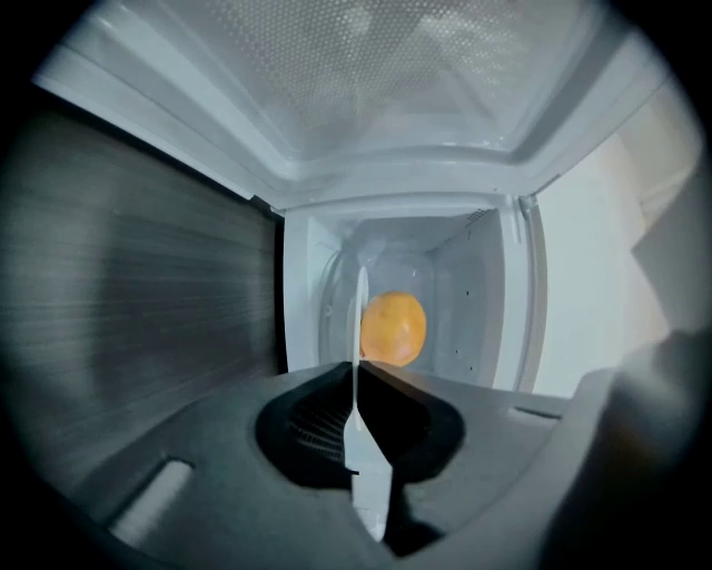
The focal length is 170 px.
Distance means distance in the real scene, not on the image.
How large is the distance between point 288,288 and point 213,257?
0.074 metres

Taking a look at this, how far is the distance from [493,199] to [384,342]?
0.531ft

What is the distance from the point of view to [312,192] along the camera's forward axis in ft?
0.451

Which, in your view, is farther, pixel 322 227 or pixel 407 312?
pixel 322 227

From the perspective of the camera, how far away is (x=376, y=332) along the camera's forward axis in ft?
0.432

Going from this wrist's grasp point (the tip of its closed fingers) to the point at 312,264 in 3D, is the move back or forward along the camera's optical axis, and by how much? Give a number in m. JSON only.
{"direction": "forward", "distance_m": 0.055}

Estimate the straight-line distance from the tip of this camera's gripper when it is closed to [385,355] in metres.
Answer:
0.028

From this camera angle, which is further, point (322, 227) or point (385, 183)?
point (322, 227)

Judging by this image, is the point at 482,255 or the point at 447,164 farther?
the point at 482,255

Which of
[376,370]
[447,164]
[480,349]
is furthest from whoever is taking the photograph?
[480,349]

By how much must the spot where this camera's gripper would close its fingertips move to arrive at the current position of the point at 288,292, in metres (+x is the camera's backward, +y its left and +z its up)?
(-0.051, 0.075, 0.043)

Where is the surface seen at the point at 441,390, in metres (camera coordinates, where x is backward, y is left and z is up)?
(-0.063, -0.038, -0.048)

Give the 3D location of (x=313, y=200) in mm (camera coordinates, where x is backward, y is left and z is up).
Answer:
(-139, 38, 73)

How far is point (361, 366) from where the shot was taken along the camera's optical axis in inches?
3.81

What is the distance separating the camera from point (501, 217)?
0.123 meters

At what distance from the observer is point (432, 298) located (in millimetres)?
314

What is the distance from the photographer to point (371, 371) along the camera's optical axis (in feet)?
0.291

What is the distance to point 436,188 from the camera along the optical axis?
120 millimetres

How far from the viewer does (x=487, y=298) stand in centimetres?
15.7

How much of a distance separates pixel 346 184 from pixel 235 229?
105mm

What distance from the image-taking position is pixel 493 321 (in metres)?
0.147

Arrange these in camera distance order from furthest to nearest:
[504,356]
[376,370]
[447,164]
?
[504,356] > [447,164] > [376,370]

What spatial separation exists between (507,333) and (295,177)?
10.18 inches

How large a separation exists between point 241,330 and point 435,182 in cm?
21.2

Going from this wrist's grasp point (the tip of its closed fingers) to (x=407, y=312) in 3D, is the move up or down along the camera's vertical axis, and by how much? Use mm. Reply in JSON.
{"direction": "up", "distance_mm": 29}

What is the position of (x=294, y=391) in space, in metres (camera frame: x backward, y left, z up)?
(-0.066, 0.028, -0.049)

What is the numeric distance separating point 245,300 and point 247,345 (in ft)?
0.144
